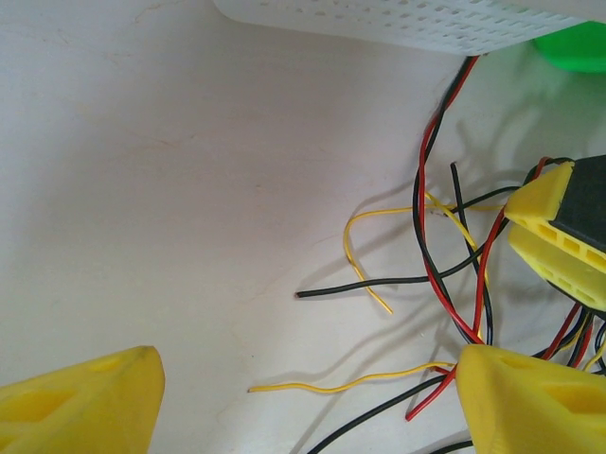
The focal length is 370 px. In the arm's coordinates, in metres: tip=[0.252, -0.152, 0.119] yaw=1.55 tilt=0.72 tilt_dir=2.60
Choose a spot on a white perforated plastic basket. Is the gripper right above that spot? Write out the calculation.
White perforated plastic basket: pixel (466, 27)
Spot straight below the gripper: (228, 327)
Gap right in the picture ≈ 0.115 m
Gap up in the picture ≈ 0.157 m
Picture right, in the arm's axes = (cos(yaw), sin(yaw)) = (cos(1.55), sin(1.55)) = (0.021, 1.000)
Picture up, in the arm's axes = (-sin(yaw), cos(yaw)) = (-1.000, 0.021)
Move = gap right * picture right + gap up * picture up = 0.115 * (0.021, 1.000) + 0.157 * (-1.000, 0.021) = (-0.155, 0.118) m
New position = tip + move = (0.252, -0.152) + (-0.155, 0.118) = (0.097, -0.034) m
Length of the move = sqrt((-0.155)^2 + 0.118^2) = 0.195 m
Lined up (within 0.02 m)? 0.195 >= 0.02, so no
